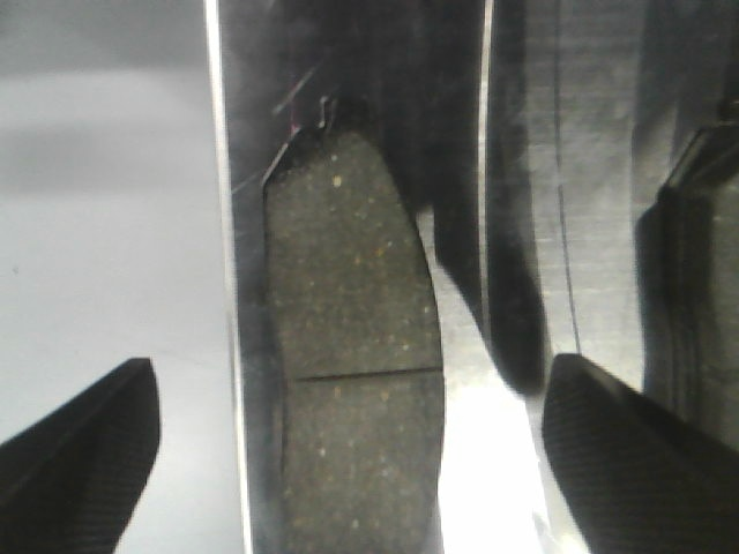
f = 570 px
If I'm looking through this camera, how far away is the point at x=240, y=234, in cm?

12.6 centimetres

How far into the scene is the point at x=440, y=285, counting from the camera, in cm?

12.8 centimetres

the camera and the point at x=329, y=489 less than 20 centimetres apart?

Yes

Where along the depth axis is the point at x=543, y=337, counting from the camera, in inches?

5.2 inches

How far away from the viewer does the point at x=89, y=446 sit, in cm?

8.3 centimetres

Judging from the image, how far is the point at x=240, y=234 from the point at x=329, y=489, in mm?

59 millimetres

